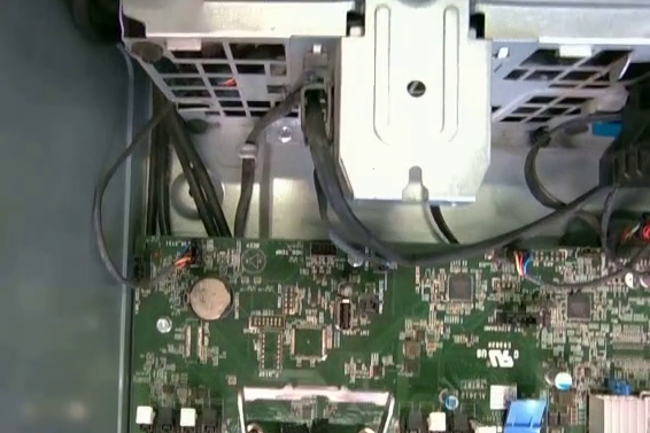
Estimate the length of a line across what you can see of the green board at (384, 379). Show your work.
Physical size ≈ 22.6 cm
Endpoints: (132, 362), (588, 394)
Size in the image = √((588 − 132)² + (394 − 362)²) = 457 px
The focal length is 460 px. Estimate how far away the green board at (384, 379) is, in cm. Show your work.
Distance = focal length × physical size ÷ size in the image = 460 × 22.6 ÷ 457 = 22.7 cm
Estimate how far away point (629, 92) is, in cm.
17.9
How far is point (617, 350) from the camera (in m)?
0.22
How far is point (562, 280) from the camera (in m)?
0.22
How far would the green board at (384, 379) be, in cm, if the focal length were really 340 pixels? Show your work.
Distance = focal length × physical size ÷ size in the image = 340 × 22.6 ÷ 457 = 16.8 cm
